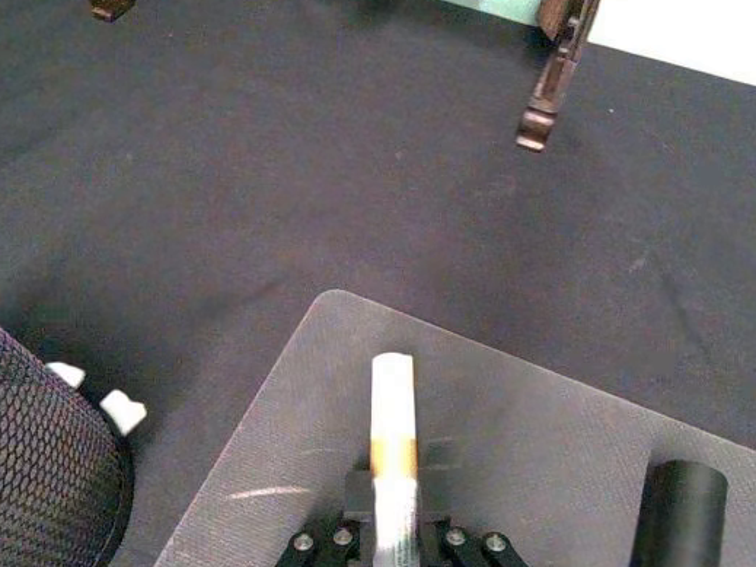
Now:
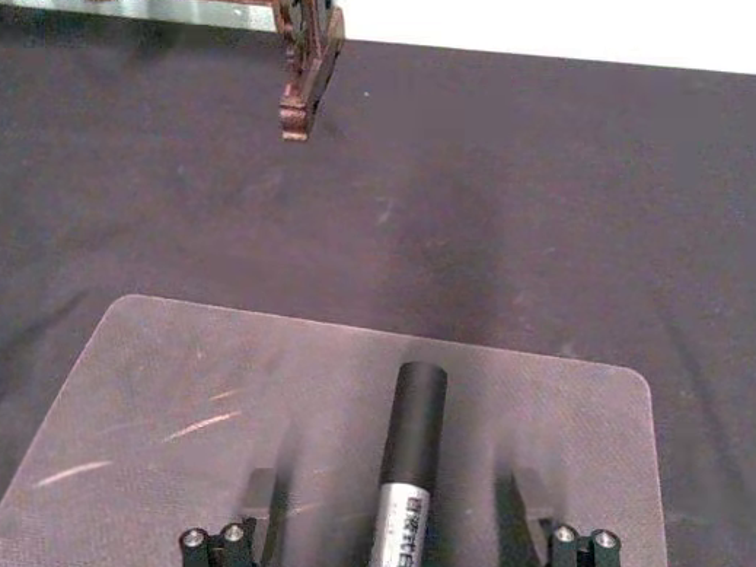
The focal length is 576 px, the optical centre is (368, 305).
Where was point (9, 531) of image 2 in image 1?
[195, 543]
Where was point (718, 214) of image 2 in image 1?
out of view
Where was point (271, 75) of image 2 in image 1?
[505, 67]
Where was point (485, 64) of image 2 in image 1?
out of view
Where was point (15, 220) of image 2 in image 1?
[215, 176]
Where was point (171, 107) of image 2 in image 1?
[391, 81]
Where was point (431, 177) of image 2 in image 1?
[690, 225]
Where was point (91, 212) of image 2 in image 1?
[298, 183]
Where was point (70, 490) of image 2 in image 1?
[262, 510]
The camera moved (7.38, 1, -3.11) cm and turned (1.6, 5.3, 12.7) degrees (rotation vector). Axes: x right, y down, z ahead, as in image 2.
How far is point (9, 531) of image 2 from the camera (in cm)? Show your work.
In image 1: (195, 543)
Lens distortion: small
Without the rotation = (195, 543) rotated by (-1.6, -5.3, -12.7) degrees = (195, 609)
Parallax in x = 195 - 9 = 186 px
Pixels from centre = 195 - 368 = -173 px
Depth = (focal length * move right - pixels from centre * move ahead) / parallax = (576 * 7.38 - (-173) * (-3.11)) / 186 = (4250.88 - 538.03) / 186 = 3712.85 / 186 = 20.0 cm
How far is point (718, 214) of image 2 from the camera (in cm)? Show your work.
In image 1: out of view, so can't triangulate
Estimated depth ≈ 26.9 cm
